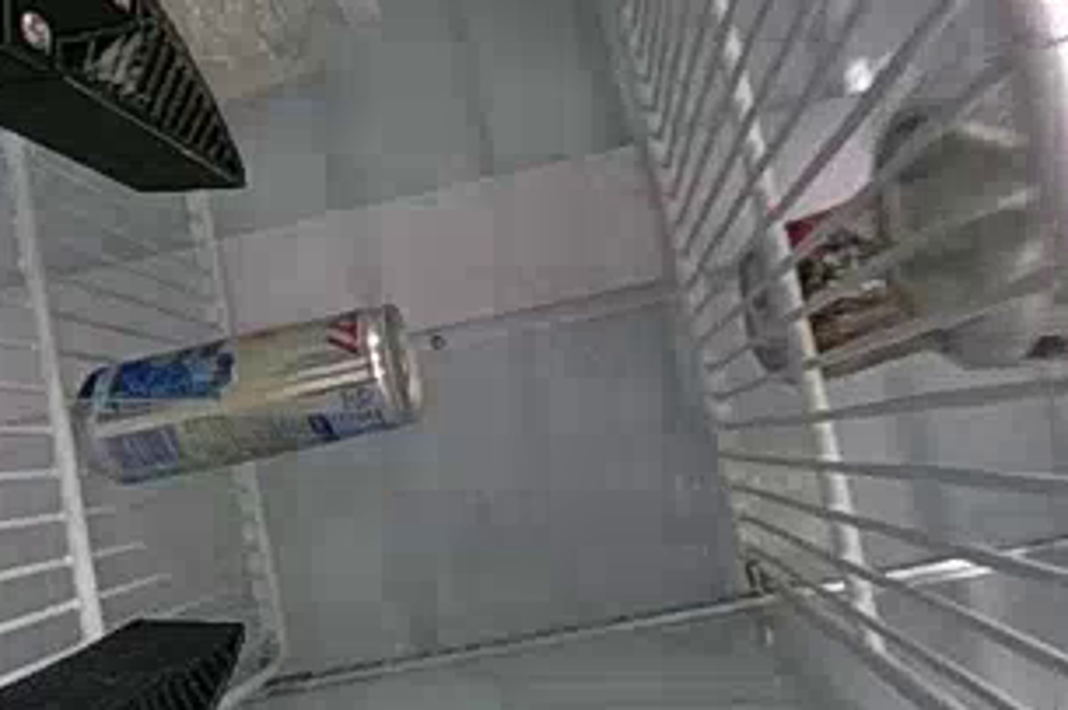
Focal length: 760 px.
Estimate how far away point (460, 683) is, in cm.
37.8
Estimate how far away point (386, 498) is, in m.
0.472
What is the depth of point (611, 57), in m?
0.466
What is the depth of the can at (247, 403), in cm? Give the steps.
Physical size ~ 4.8 cm
Edge pixels: (233, 341), (260, 457)
Size in pixels = sqrt((260 - 233)**2 + (457 - 341)**2) = 119 px
Depth = focal length * physical size / size in pixels = 760 * 4.8 / 119 = 30.7 cm
